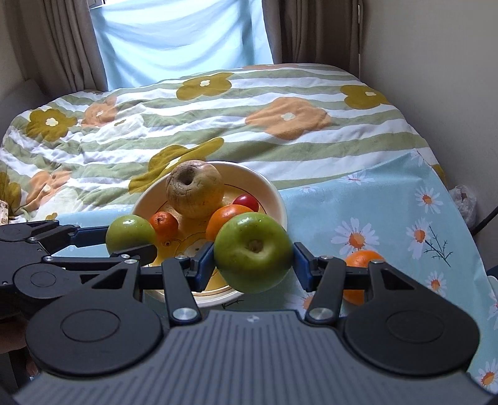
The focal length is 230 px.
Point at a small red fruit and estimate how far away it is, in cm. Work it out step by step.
Position in the image: (165, 224)
Opposite edges: (158, 211), (170, 238)
Size in pixels = √((170 - 158)² + (238 - 211)²) = 30 px
Physical size ≈ 3.6 cm
Distance from the camera = focal length × physical size / size in pixels = 230 × 3.6 / 30 = 27.6 cm
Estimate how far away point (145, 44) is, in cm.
113.9
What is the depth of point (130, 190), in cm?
60.1
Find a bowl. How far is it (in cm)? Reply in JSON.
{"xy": [241, 179], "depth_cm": 30.9}
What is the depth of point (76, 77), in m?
1.037
